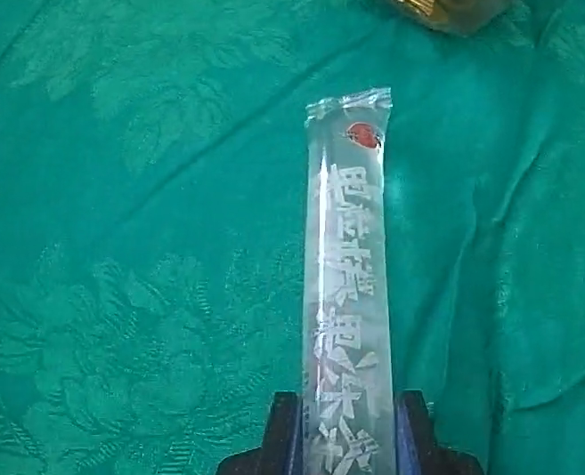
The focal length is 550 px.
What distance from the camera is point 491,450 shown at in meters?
0.110

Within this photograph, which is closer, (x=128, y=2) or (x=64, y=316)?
(x=64, y=316)

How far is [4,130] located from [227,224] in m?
0.111

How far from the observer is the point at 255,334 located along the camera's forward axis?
5.26 inches

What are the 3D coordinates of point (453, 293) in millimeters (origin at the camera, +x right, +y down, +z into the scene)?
(39, 13, 130)

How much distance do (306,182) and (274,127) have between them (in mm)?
25

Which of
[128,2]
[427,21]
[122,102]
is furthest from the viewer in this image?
[128,2]

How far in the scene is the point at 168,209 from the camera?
0.158 metres

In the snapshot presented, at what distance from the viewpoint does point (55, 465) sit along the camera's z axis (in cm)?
12.3

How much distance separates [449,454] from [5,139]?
18.8cm

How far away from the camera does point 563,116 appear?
0.154 meters

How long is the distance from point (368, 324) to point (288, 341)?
2.2 cm

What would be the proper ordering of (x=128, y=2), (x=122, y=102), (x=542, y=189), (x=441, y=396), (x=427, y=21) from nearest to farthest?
(x=441, y=396), (x=542, y=189), (x=427, y=21), (x=122, y=102), (x=128, y=2)

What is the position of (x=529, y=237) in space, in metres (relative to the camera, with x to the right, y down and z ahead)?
(0.062, -0.001, 0.135)

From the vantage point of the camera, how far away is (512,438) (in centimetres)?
11.0

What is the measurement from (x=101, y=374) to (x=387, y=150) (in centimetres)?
10.0

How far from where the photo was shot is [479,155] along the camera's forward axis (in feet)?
0.494

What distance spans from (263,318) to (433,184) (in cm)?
5.9

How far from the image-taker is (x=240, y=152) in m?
0.165

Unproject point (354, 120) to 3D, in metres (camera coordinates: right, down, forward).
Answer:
(0.017, -0.033, 0.152)

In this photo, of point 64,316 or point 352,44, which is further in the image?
point 352,44

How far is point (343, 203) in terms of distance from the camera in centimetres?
13.8

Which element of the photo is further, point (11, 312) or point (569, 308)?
point (11, 312)
